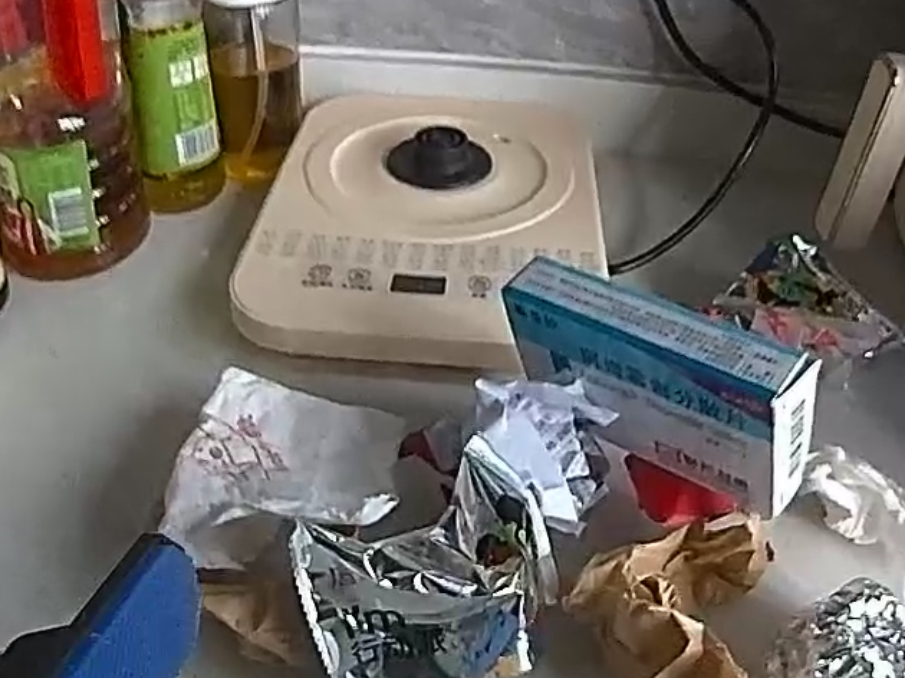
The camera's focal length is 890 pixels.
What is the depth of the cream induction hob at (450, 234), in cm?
43.5
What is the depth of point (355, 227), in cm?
41.9
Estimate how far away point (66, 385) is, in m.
0.35
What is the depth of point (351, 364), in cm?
38.1
